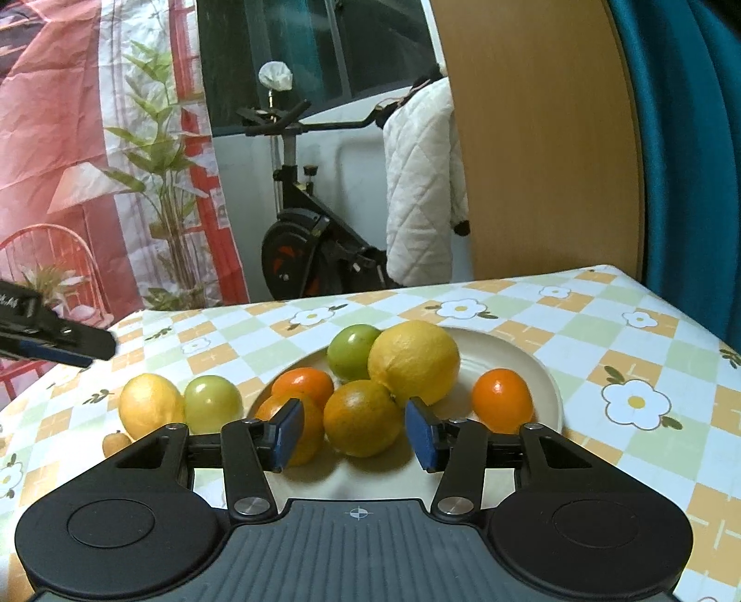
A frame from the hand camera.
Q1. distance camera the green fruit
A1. 24.4 cm

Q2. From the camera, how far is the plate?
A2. 21.7 cm

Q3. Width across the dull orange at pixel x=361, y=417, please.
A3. 4.3 cm

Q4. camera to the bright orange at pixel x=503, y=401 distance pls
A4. 17.4 cm

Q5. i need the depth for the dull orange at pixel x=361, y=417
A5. 17.4 cm

